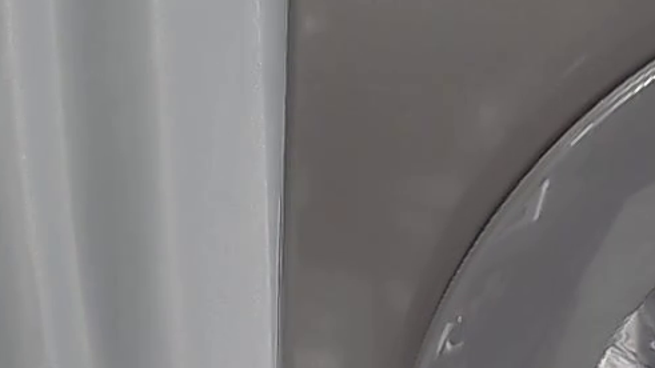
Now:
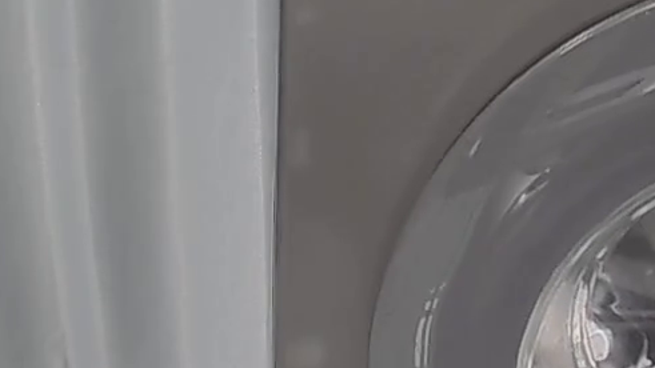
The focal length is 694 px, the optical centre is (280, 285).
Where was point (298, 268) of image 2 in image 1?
[308, 337]
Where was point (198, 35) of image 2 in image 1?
[195, 41]
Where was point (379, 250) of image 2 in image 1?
[409, 316]
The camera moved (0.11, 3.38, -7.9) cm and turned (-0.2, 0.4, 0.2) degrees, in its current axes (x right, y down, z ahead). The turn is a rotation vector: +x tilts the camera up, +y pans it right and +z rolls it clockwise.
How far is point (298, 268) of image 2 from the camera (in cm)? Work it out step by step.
In image 1: (308, 337)
Lens distortion: small
Corrected for the turn = (308, 337) rotated by (0.2, -0.4, -0.2) degrees = (303, 334)
Disparity in y = 334 − 268 = 66 px
Pixels from centre = 334 − 285 = 49 px
Depth = (focal length × move down − pixels from centre × move ahead) / disparity = (694 × 3.38 − 49 × (-7.9)) / 66 = (2345.72 − (-387.1)) / 66 = 2732.82 / 66 = 41.4 cm
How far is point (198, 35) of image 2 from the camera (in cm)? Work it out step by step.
In image 1: (195, 41)
Lens distortion: too large to triangulate
Depth by eye ≈ 80.5 cm
